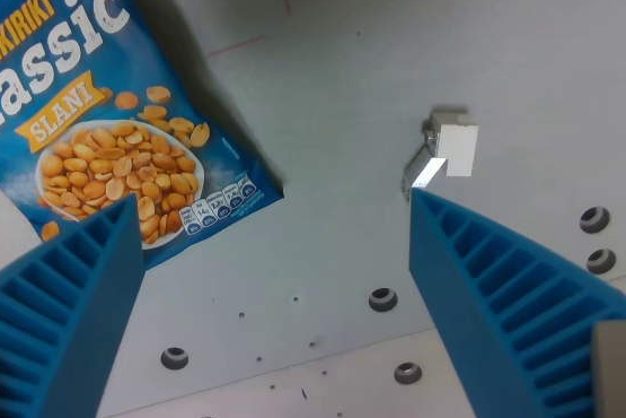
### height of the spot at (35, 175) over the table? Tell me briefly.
It's 3.0 centimetres up.

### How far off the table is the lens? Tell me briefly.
It's 36.5 centimetres up.

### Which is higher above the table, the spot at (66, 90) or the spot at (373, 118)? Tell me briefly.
The spot at (66, 90) is higher.

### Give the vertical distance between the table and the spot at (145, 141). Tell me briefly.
Its height is 3.6 centimetres.

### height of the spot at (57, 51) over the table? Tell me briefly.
Its height is 3.6 centimetres.

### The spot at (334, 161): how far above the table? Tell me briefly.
It's 0.0 centimetres up.

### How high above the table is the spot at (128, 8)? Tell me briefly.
Its height is 3.8 centimetres.

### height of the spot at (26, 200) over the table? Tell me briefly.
Its height is 2.3 centimetres.

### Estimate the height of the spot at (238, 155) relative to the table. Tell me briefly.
Its height is 2.4 centimetres.

